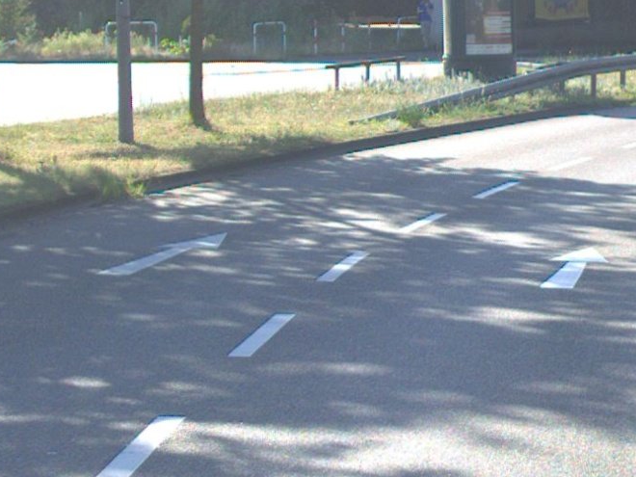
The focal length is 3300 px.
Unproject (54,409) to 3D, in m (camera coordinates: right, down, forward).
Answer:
(-1.17, 0.75, 14.83)

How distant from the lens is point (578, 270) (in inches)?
977

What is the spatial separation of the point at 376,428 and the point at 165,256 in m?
11.0

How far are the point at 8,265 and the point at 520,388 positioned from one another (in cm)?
842

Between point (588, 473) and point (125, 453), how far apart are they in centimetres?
186

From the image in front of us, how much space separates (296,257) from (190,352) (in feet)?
25.2

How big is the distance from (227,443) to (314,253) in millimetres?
12113

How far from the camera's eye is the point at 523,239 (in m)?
28.6

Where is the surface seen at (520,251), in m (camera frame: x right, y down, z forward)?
(1.66, 0.10, 27.05)

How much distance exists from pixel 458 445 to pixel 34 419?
193cm

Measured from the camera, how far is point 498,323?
20076 mm

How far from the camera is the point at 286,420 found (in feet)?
47.8

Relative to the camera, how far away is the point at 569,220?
1245 inches

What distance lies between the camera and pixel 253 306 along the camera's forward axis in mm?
20900

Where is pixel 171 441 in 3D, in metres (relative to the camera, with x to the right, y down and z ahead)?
(-0.60, 0.83, 13.61)

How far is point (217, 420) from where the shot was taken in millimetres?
14425

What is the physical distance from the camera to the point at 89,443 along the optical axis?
13653 millimetres

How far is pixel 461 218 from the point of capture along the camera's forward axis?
31.2 m
